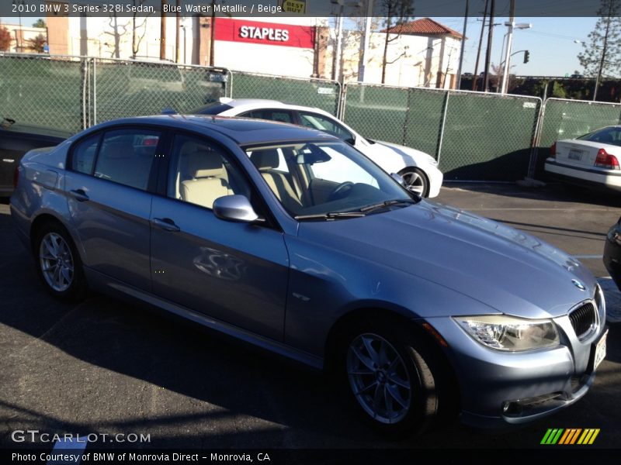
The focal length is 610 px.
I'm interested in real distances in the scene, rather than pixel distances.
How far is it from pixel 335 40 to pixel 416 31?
18.9m

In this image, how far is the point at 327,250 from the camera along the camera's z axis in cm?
346

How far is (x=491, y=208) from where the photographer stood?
34.7ft

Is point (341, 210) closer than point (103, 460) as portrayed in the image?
No

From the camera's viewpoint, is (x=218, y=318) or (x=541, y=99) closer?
(x=218, y=318)

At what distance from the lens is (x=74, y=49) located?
49.5m

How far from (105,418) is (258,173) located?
5.62ft

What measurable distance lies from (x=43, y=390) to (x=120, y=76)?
28.6ft

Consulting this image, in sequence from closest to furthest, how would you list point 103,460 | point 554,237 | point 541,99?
point 103,460, point 554,237, point 541,99

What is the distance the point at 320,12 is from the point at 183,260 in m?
48.7

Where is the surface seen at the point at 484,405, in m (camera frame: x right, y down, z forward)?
(0.86, 0.86, 3.01)

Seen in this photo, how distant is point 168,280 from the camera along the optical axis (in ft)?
13.6

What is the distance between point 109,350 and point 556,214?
840 centimetres

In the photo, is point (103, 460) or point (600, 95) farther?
point (600, 95)

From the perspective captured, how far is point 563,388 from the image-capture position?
3.16 meters

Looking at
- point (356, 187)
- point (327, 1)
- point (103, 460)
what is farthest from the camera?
point (327, 1)

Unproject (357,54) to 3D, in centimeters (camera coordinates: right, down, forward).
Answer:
(405, -1536, 5231)

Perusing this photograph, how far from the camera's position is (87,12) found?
4747cm

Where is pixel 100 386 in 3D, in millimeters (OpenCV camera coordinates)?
(-1302, 955, 3762)

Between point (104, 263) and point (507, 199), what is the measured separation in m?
8.96

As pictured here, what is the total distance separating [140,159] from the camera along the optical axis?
4.50 m

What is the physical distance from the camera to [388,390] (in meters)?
3.30

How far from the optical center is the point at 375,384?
11.0 feet
